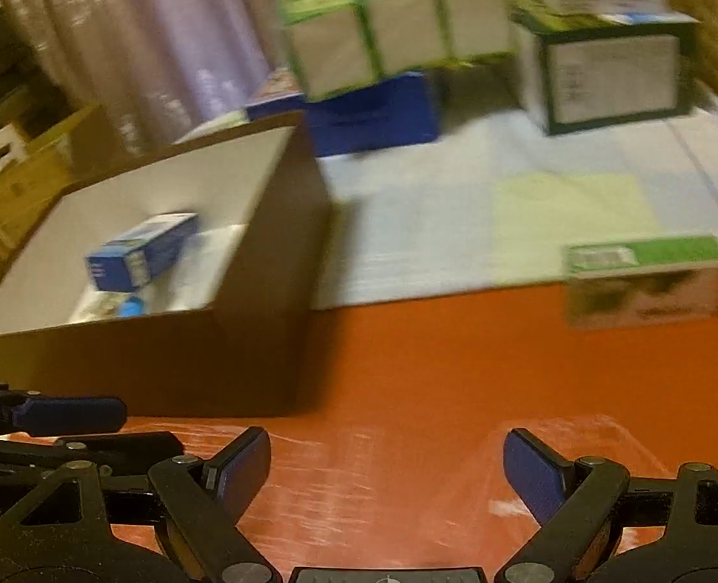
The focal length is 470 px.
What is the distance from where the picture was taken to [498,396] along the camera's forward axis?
29.7cm

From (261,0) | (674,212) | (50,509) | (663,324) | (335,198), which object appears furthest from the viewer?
(261,0)

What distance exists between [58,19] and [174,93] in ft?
2.050

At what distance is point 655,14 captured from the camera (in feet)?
1.282

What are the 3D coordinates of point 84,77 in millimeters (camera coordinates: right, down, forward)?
(-1115, -876, 1586)

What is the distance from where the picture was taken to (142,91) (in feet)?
5.336

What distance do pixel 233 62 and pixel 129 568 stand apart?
5.760 feet

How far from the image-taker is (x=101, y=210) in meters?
0.531

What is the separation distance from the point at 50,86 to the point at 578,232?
2.114 metres

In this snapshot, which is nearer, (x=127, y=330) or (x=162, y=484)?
(x=162, y=484)

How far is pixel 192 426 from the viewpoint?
352 mm

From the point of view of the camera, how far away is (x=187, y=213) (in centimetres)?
50.7

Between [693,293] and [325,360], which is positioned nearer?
[693,293]

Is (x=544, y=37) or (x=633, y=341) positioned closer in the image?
(x=633, y=341)

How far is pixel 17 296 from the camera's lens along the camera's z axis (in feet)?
1.441

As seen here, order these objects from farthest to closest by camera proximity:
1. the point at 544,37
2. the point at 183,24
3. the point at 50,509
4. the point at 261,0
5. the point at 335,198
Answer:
the point at 183,24
the point at 261,0
the point at 335,198
the point at 544,37
the point at 50,509

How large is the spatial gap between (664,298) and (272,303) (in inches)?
10.52

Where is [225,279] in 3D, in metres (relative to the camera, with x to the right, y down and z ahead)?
(-0.078, -0.007, 0.274)

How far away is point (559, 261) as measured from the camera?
35.7 centimetres

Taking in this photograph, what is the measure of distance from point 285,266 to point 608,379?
0.242 meters

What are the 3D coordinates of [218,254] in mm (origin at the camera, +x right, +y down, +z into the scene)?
(-151, -40, 501)

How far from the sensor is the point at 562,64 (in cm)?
42.4

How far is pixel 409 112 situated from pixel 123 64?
1.547 meters
